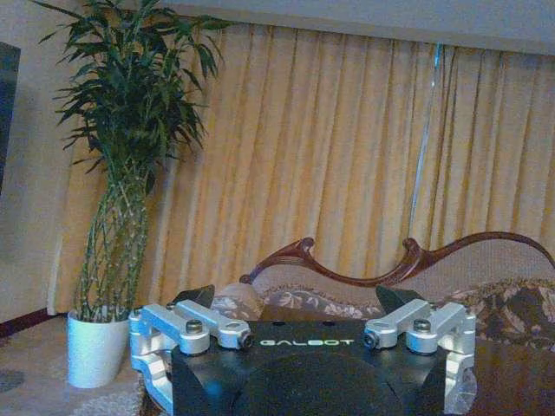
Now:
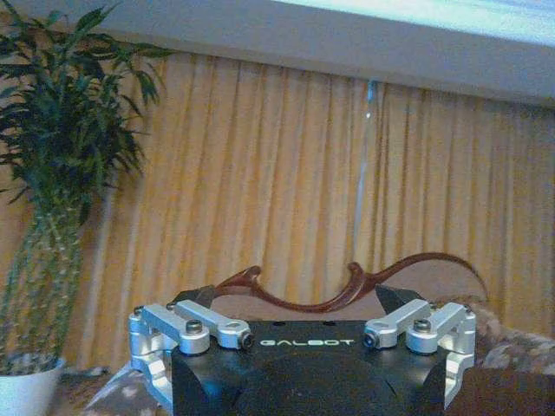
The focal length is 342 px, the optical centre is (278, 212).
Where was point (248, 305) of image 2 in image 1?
[301, 276]
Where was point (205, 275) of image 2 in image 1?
[259, 245]
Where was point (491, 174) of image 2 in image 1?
out of view
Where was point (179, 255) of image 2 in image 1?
[236, 225]
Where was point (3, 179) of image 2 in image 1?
[81, 151]
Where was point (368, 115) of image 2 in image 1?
[433, 83]
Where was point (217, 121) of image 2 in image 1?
[273, 93]
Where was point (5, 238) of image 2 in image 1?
[85, 204]
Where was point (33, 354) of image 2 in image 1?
[109, 306]
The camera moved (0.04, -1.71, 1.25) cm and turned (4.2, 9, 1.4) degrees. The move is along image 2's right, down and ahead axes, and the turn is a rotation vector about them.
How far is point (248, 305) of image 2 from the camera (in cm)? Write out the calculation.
Match in image 1: (301, 276)
Lens distortion: small
Without the rotation = (301, 276) rotated by (-4.2, -9, -1.4) degrees = (249, 303)
Disparity in y = 303 - 305 = -2 px, too small to triangulate
Depth by eye ≈ 177.9 cm
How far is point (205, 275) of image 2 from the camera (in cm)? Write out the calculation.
Match in image 1: (259, 245)
Lens distortion: small
Without the rotation = (259, 245) rotated by (-4.2, -9, -1.4) degrees = (205, 273)
Disparity in y = 273 - 275 = -2 px, too small to triangulate
Depth by eye ≈ 235.4 cm
